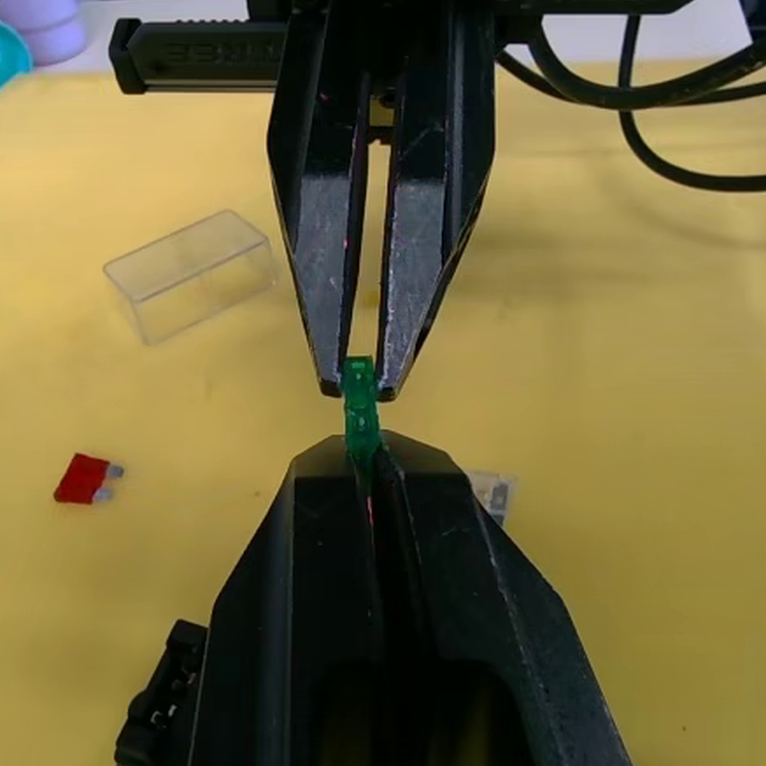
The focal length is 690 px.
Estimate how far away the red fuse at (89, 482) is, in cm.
23.9
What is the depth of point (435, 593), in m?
0.06
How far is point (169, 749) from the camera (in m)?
0.14
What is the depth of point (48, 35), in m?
0.60
